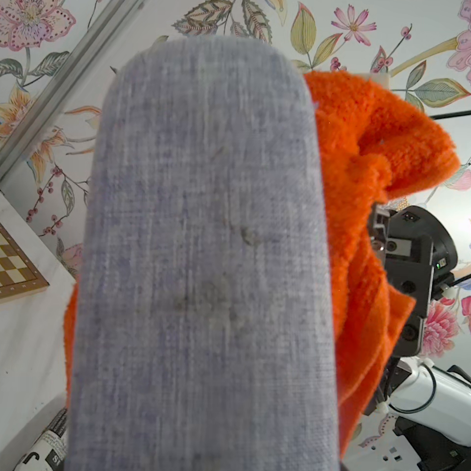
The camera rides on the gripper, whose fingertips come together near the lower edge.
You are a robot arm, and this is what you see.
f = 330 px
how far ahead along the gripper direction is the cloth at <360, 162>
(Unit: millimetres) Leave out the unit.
38
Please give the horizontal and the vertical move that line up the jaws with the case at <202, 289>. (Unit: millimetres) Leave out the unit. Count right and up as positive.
+0, +53
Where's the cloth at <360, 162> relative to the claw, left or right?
right
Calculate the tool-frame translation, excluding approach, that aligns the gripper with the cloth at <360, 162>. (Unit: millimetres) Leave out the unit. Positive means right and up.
+47, +71
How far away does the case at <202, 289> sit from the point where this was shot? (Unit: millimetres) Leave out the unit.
70
